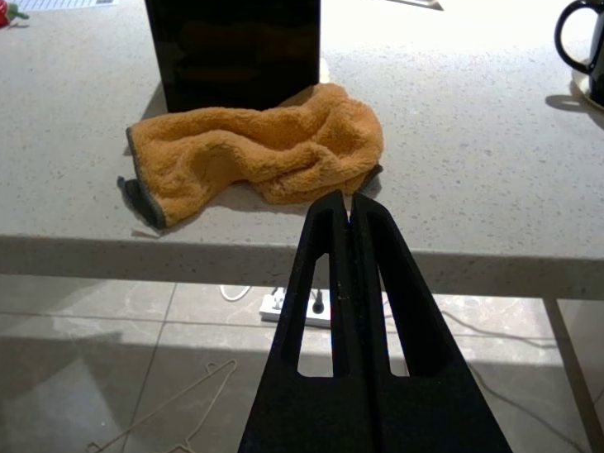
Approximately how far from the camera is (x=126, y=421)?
1.221m

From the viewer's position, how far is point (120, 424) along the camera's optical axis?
1.215 m

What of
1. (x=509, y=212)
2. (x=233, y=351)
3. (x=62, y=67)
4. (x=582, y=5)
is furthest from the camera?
(x=233, y=351)

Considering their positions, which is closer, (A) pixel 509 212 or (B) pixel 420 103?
(A) pixel 509 212

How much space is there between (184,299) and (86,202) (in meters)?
1.107

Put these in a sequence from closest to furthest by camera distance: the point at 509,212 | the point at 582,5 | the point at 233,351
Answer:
1. the point at 509,212
2. the point at 582,5
3. the point at 233,351

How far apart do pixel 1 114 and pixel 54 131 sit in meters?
0.070

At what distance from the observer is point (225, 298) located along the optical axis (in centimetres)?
145.5

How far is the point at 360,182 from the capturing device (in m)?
0.396

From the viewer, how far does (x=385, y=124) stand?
0.481m

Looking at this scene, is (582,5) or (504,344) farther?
(504,344)

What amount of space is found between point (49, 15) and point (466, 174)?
574 millimetres

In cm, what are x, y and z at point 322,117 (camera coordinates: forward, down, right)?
(41.3, -8.2, 1.6)

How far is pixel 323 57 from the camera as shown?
0.592 metres

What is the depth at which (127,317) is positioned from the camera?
1.431 metres

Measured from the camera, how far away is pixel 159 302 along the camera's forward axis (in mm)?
1466

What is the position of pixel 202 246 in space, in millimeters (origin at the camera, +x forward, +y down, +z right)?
(367, 14, -68)

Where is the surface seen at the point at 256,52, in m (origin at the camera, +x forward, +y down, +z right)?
(0.451, -0.144, -0.038)

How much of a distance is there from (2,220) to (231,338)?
1.028 m

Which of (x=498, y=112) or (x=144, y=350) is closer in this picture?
(x=498, y=112)

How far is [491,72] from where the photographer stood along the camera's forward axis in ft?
1.824

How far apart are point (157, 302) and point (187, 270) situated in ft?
3.768

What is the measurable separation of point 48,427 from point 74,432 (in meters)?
0.065
